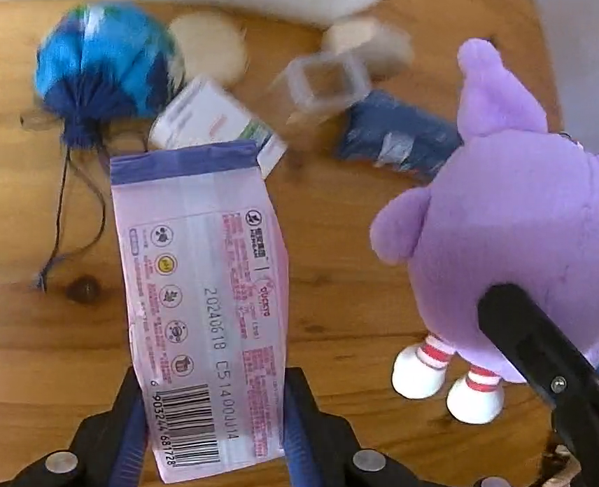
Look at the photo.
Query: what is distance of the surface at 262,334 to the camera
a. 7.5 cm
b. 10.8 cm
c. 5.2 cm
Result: b
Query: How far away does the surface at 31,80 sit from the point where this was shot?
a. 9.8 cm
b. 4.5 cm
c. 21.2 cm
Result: c
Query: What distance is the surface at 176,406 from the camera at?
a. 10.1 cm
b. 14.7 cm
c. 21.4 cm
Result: a
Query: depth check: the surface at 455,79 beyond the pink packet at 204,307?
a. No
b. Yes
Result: b
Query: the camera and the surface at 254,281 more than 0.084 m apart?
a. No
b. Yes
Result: b
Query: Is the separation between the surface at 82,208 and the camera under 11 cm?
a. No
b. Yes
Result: a
